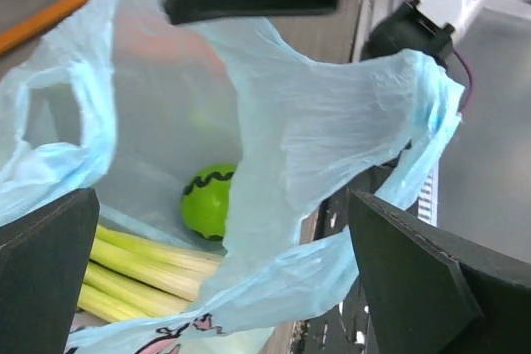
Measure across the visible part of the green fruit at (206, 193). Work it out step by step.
Actual size ≈ 6.9 cm
Endpoints: (200, 234), (211, 165)
Size in the image = √((211 − 200)² + (234 − 165)²) = 70 px
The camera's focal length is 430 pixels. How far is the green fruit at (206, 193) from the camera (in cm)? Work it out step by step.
Depth = focal length × actual size / size in the image = 430 × 6.9 / 70 = 42.4 cm
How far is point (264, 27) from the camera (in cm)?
30.7
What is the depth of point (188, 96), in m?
0.444
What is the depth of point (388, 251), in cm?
11.2
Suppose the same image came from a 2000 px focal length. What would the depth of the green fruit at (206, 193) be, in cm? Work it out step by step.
Depth = focal length × actual size / size in the image = 2000 × 6.9 / 70 = 197.1 cm
